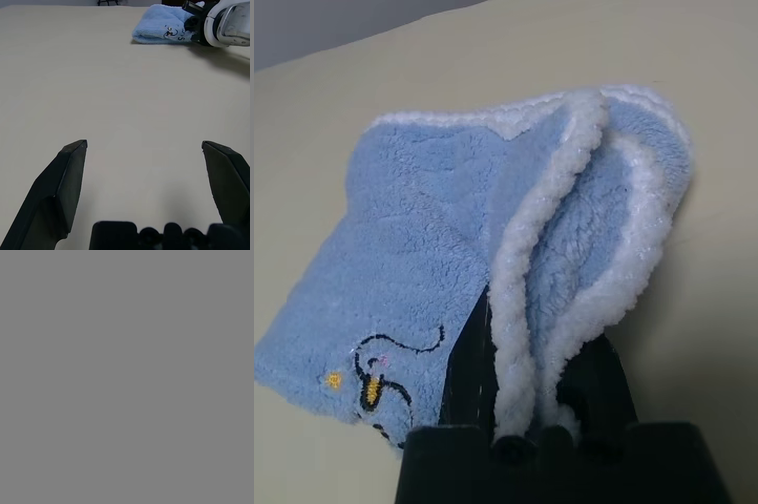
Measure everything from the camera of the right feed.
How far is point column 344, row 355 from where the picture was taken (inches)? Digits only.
5.2
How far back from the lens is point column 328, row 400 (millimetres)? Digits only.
130
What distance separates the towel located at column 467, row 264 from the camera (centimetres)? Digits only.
13.6
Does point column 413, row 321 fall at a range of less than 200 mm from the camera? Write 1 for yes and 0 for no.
1
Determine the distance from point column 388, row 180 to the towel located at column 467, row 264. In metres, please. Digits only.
0.053
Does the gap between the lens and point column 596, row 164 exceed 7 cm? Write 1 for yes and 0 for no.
1
